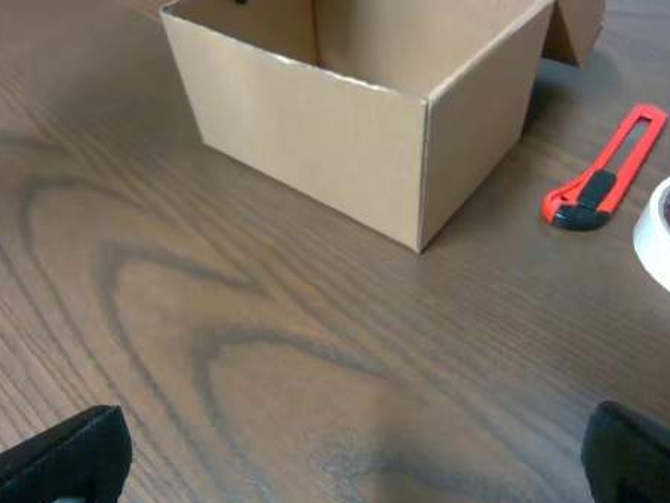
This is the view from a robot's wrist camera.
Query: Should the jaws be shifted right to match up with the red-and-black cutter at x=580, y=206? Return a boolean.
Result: true
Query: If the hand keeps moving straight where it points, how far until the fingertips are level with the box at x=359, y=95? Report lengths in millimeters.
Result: 164 millimeters
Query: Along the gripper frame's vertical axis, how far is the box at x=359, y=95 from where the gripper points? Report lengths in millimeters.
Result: up 50 millimeters
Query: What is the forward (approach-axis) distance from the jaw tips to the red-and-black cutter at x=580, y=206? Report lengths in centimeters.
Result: 20.2 centimeters
